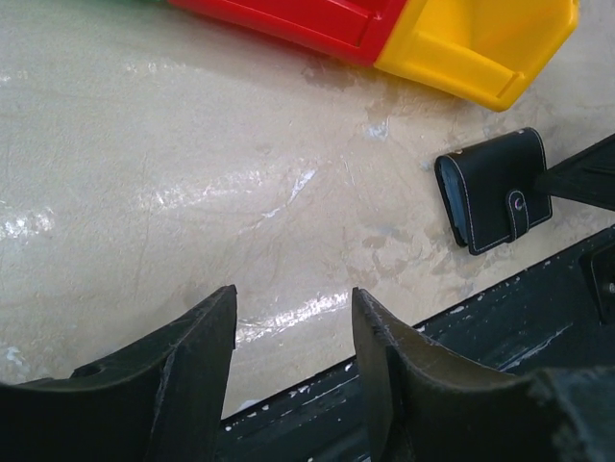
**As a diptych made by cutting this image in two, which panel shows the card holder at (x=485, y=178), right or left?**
right

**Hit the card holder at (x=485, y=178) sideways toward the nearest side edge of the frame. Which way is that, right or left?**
right

